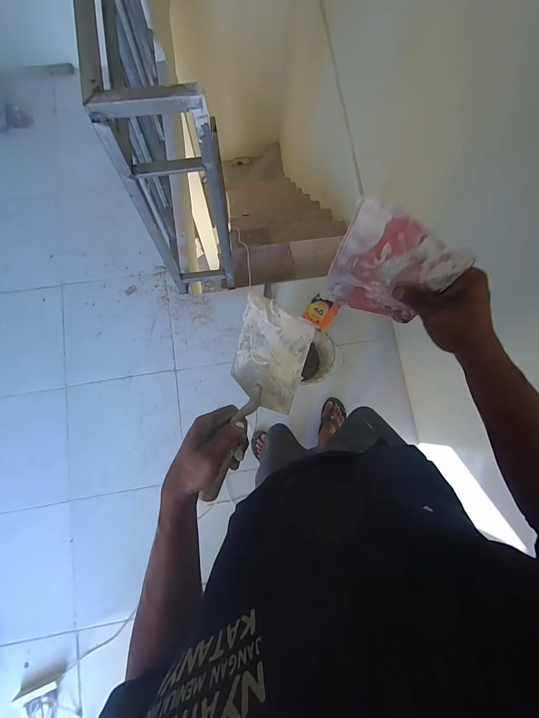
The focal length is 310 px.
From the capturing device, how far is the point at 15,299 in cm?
147.8

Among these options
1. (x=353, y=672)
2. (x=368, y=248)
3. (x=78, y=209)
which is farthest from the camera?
(x=78, y=209)

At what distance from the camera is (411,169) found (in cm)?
108.9

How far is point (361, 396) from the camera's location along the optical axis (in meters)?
1.46

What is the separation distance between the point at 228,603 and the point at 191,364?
104.2 centimetres

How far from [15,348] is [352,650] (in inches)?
67.28

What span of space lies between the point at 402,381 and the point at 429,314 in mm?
1209

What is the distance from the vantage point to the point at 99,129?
2.112 ft

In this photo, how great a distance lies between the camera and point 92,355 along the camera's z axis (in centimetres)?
143.6

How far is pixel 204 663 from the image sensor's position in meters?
0.19

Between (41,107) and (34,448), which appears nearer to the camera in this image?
(34,448)

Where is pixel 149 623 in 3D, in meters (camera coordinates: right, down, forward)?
(-0.134, 0.296, 0.342)

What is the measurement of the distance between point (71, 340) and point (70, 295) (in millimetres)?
232

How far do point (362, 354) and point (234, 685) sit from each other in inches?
54.09

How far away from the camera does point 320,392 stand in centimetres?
143.0

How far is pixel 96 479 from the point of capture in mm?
1337

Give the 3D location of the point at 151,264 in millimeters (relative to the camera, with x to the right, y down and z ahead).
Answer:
(-595, -478, 1545)

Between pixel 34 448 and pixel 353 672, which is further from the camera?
pixel 34 448

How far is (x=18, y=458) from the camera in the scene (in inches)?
52.86

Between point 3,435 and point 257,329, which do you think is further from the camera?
point 3,435

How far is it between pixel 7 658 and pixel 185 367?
1.32 metres

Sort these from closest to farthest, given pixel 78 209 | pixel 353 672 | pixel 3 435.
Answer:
1. pixel 353 672
2. pixel 3 435
3. pixel 78 209

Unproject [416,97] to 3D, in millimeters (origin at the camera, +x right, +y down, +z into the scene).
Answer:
(489, -869, 1019)
